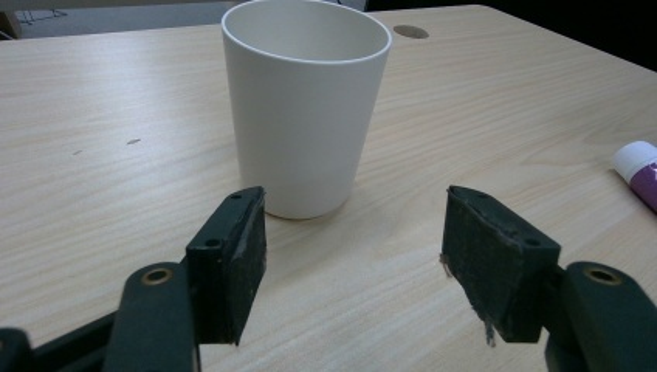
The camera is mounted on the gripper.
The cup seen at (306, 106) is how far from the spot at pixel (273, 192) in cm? Around 5.8 centimeters.
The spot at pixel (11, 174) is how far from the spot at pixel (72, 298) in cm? Around 10.6 centimeters.
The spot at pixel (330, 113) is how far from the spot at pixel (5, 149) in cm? Around 21.9 centimeters.
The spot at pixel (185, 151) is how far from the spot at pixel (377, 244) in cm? Around 14.3 centimeters.
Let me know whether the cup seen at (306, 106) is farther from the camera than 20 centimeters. Nope.
